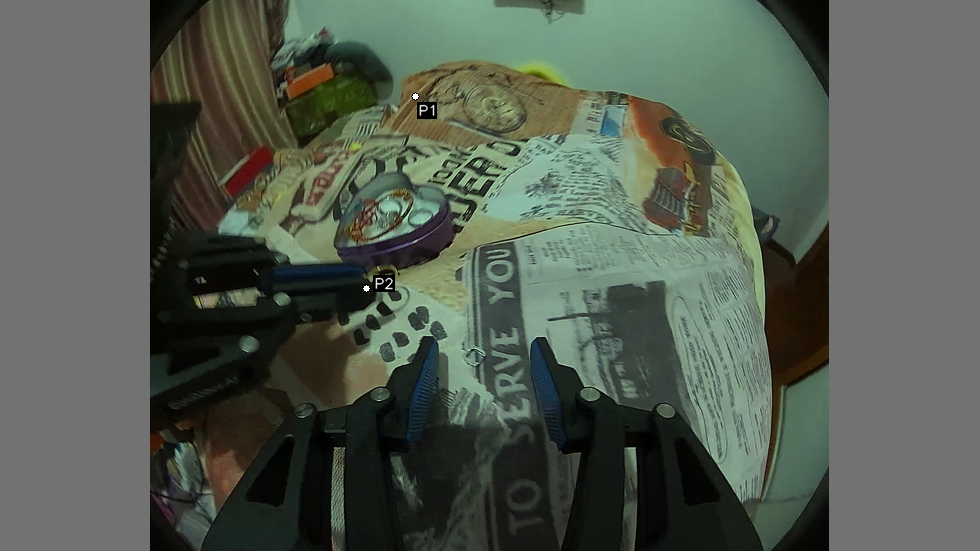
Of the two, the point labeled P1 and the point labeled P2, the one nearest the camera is the point labeled P2.
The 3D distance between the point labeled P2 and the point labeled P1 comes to 50.4 cm.
